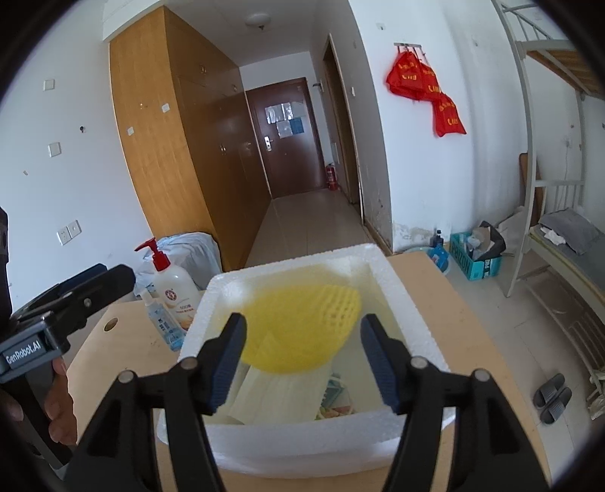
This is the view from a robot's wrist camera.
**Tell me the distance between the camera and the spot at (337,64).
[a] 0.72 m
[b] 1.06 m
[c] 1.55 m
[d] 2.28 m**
c

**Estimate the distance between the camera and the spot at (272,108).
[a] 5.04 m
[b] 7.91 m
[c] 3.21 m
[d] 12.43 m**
c

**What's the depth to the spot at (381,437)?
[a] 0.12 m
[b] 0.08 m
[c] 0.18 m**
b

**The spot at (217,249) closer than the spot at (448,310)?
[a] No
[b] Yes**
a

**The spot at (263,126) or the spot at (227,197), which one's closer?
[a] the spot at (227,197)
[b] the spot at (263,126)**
a

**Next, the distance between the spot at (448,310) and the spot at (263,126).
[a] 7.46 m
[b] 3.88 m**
b

